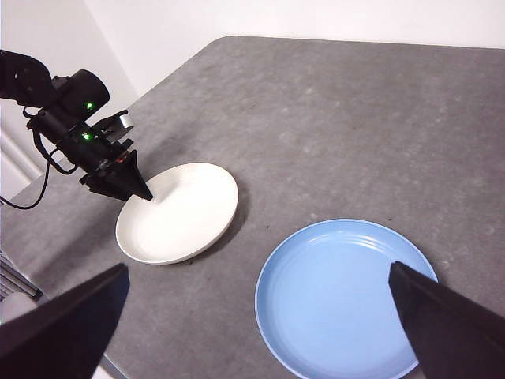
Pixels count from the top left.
Query: wrist camera vertical offset from the gripper axis to the blue plate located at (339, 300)
(A) down by 195 millimetres
(B) up by 195 millimetres
Result: (A)
Query: For alignment with the blue plate, what lateral step should the arm take?
(A) right by 92 millimetres
(B) left by 92 millimetres
Result: (A)
Query: I need the approach-axis distance from the fingertips to the blue plate.
(A) 92 millimetres
(B) 229 millimetres
(C) 145 millimetres
(D) 361 millimetres
Result: (B)
